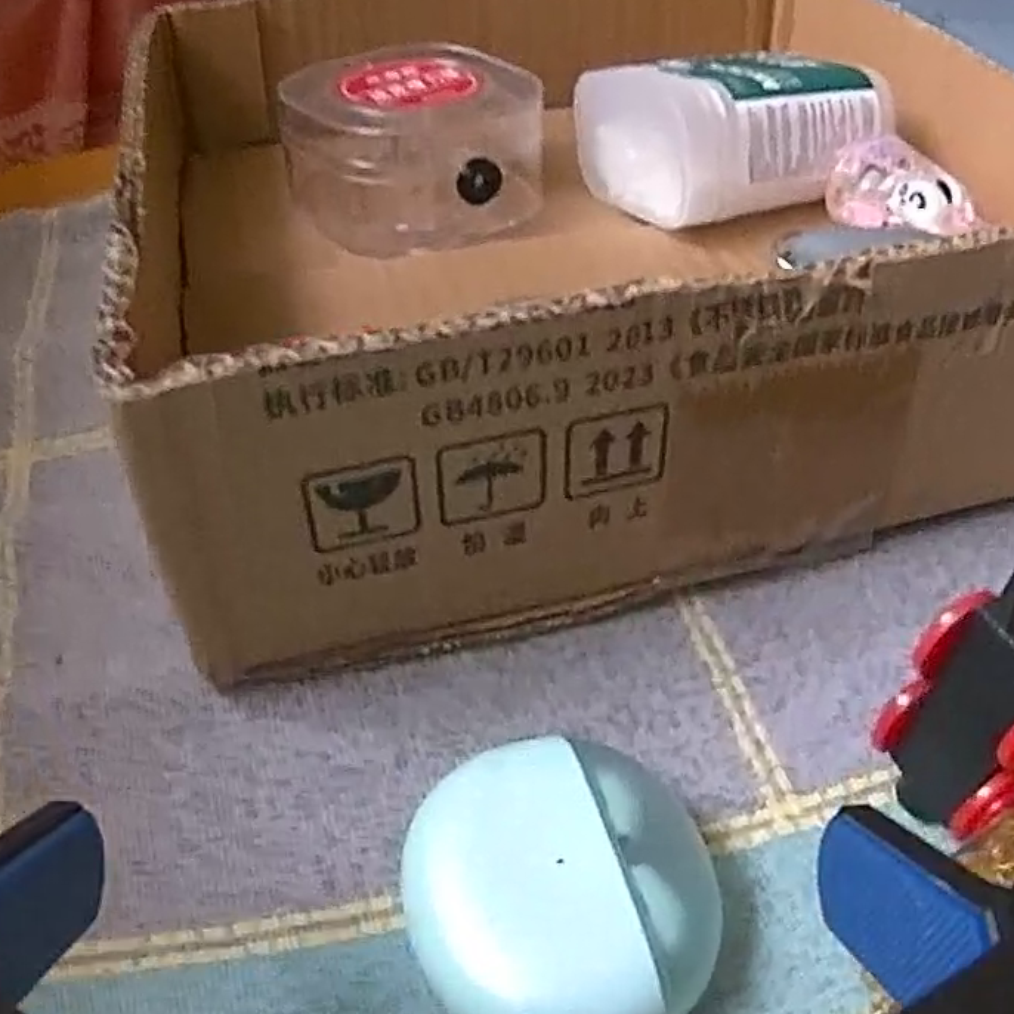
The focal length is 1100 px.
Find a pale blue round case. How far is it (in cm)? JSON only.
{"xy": [556, 920], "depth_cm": 16.4}
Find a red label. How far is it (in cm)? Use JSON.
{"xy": [408, 83], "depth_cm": 31.4}
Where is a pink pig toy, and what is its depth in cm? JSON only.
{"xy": [896, 200], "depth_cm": 28.4}
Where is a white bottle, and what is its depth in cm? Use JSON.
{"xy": [719, 141], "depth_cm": 28.5}
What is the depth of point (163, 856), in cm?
19.7
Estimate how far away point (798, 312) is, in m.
0.190
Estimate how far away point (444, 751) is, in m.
0.212
